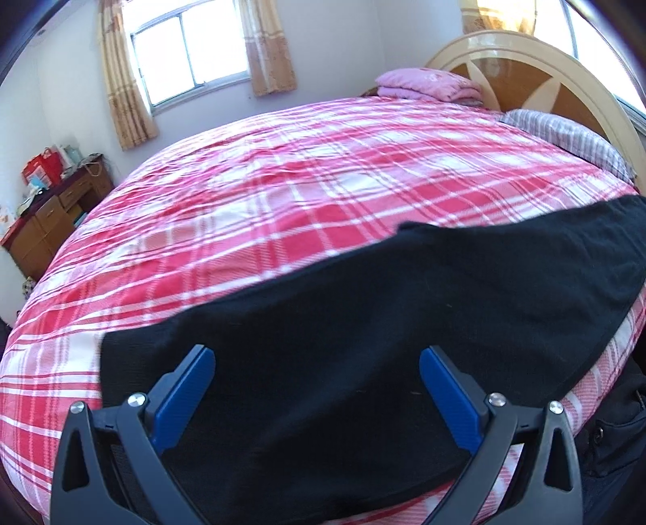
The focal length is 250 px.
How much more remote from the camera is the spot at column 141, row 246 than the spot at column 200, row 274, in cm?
About 5.0 cm
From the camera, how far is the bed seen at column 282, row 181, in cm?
About 31.6 cm
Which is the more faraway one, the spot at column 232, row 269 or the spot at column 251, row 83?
The spot at column 251, row 83
